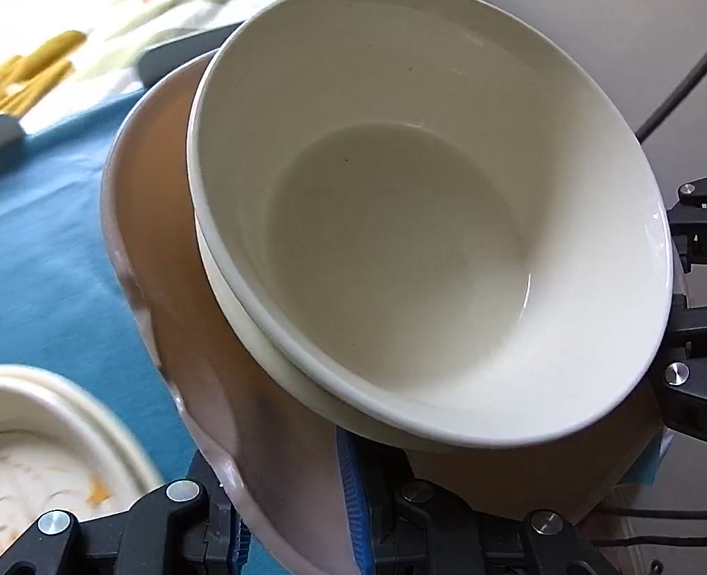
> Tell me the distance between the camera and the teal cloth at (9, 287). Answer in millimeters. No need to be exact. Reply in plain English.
Approximately 213 millimeters.
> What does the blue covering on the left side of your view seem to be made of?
Fabric
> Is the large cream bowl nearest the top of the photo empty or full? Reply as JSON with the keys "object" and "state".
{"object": "large cream bowl", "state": "empty"}
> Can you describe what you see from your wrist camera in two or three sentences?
A large cream bowl, with another pale dish beneath it, sits over a pinkish-brown dish with a wavy rim. Black gripper parts with silver pins come in from the bottom and right edges. Behind them are a blue cloth, a cream dish with orange food residue at the lower left, and some blurry yellow items on a pale patterned surface at the upper left.
